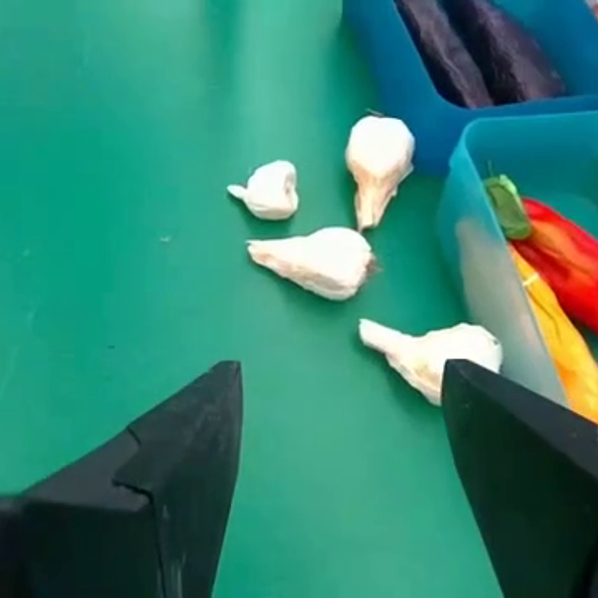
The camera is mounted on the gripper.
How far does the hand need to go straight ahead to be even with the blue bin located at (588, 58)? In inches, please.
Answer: Close to 10.8 in.
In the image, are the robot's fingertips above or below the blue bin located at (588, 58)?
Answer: In the image, the robot's fingertips are below the blue bin located at (588, 58).
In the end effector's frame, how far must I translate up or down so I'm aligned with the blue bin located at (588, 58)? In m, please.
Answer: Shift 0.079 m up.
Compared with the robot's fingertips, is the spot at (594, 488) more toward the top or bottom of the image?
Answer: The spot at (594, 488) is nearer the bottom of the image than the robot's fingertips.
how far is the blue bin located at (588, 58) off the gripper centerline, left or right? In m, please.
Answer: 0.180 m right, roughly.
